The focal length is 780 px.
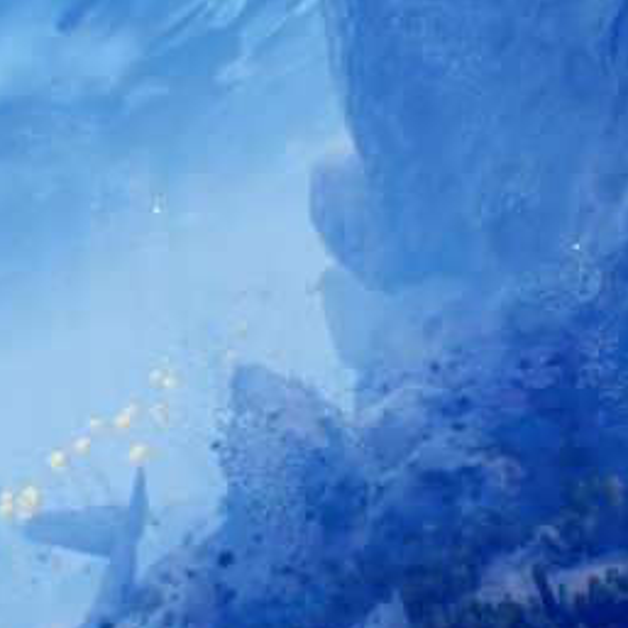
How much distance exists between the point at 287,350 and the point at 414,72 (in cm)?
3622

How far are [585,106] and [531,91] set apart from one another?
3.26 ft

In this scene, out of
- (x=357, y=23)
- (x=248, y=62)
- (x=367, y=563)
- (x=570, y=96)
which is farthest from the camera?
(x=248, y=62)

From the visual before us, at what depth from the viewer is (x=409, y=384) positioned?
16298mm

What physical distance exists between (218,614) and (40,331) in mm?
38540

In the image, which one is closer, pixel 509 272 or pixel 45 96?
pixel 509 272

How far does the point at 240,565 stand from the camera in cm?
1595

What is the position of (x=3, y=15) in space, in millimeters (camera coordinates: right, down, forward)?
(-5597, -5202, 14779)

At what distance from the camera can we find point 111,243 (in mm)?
36578

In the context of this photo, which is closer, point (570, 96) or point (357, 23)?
point (570, 96)

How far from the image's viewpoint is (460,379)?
13.9 meters

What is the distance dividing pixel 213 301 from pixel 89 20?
108 feet

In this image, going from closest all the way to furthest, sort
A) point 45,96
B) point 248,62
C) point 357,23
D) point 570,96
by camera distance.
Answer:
1. point 570,96
2. point 357,23
3. point 45,96
4. point 248,62

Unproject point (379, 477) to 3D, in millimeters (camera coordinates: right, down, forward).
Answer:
(1005, 2580, 11831)

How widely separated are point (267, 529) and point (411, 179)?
7.49 m

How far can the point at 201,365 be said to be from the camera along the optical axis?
53375 mm

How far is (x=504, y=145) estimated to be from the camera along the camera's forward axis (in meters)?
13.5

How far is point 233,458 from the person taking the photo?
1607 centimetres

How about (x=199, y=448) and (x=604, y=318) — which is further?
(x=199, y=448)

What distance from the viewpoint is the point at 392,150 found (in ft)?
52.5

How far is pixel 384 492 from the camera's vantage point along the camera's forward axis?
11562 millimetres

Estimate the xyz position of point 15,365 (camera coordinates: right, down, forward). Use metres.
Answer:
(-22.05, 4.09, 56.95)

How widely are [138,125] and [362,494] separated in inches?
624
